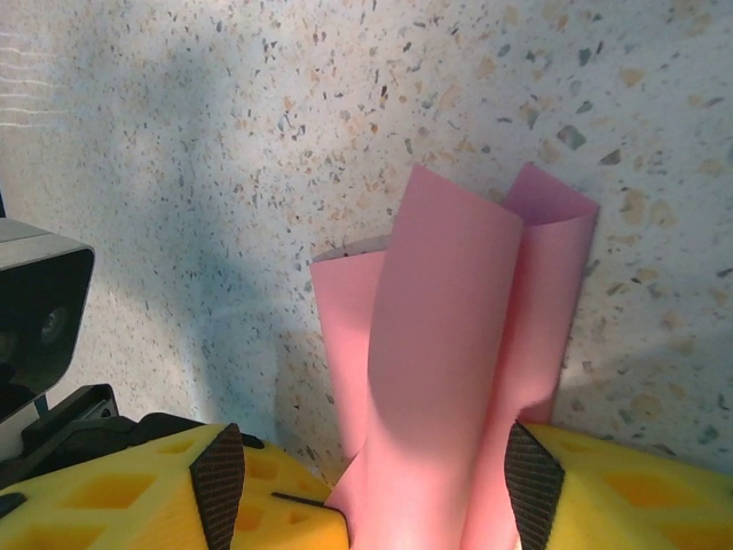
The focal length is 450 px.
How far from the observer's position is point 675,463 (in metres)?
0.071

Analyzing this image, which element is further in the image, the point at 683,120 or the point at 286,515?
the point at 286,515

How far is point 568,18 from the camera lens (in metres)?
0.074

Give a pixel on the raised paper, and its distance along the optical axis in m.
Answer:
(447, 344), 0.083 m

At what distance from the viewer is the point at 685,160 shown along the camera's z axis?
0.217 ft

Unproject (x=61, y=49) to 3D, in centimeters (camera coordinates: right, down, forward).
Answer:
(-18.1, -13.5, 26.1)

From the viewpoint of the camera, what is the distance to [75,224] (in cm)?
30.7

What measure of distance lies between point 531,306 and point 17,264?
108 millimetres

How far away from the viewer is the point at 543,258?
0.080 metres

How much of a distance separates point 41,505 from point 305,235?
0.088 m

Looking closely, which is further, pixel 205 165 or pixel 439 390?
pixel 205 165

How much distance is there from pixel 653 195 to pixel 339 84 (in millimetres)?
76

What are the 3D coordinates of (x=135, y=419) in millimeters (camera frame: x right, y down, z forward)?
(-151, 91, 290)

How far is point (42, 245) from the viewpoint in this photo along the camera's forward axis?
0.109 meters

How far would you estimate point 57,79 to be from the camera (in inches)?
10.90

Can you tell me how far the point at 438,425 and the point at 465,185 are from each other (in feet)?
0.161

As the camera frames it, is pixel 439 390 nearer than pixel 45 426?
Yes

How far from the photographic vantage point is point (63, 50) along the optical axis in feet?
0.845
